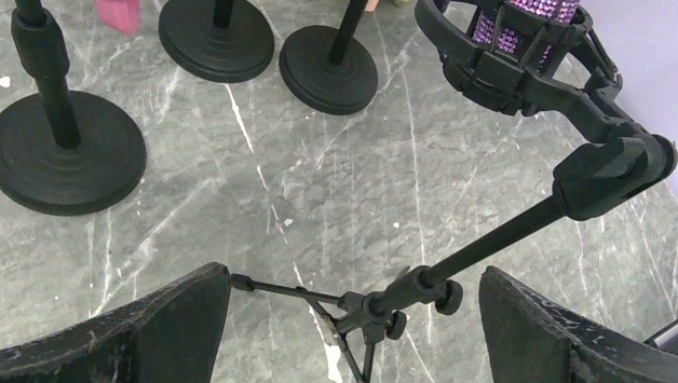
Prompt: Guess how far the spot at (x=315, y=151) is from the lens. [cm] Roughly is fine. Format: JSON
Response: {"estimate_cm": 48}

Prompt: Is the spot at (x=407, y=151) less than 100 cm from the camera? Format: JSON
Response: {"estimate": true}

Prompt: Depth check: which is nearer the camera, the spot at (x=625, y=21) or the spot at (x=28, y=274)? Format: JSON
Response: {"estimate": "spot at (x=28, y=274)"}

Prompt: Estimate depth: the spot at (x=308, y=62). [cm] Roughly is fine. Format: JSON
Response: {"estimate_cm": 50}

